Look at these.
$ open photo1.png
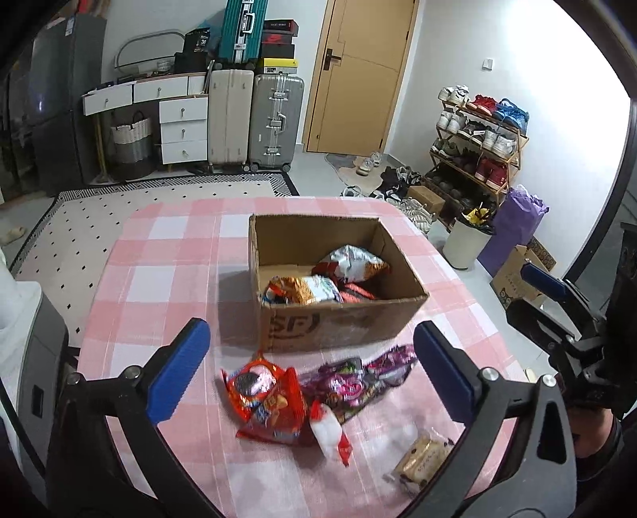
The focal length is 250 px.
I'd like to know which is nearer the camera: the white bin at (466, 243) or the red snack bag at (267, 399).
the red snack bag
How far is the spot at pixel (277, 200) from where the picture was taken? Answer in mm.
596 millimetres
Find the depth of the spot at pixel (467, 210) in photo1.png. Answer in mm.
1297 millimetres
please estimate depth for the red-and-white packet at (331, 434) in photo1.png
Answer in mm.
167 millimetres
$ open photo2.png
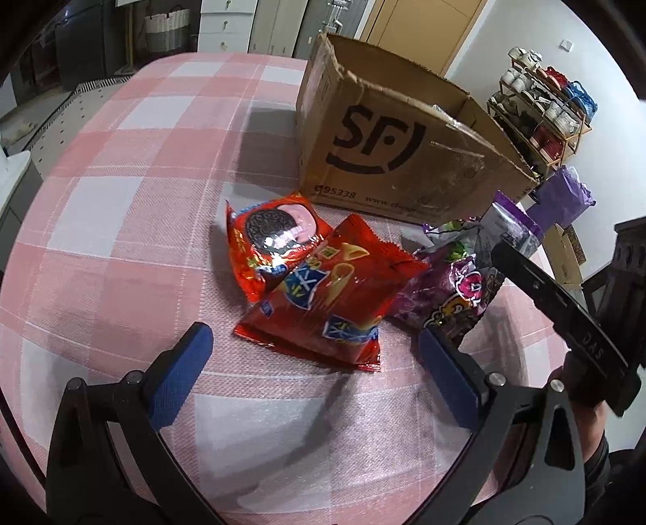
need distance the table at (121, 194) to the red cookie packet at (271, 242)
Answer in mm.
141 millimetres
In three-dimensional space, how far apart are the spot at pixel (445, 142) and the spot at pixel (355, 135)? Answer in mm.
60 millimetres
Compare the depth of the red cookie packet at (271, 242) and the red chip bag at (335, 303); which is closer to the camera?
the red chip bag
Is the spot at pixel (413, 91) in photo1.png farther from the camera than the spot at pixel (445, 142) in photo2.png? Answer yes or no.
yes
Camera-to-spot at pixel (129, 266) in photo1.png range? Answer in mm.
343 millimetres
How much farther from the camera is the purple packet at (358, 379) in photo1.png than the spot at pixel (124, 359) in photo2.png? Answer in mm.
124 millimetres
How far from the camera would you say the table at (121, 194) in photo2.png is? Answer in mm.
152 millimetres
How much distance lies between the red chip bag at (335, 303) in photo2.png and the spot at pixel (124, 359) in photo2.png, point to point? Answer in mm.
127 millimetres
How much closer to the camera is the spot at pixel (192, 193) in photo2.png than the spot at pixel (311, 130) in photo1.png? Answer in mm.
2099 millimetres
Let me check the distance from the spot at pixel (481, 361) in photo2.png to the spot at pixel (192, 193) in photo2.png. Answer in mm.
278 millimetres
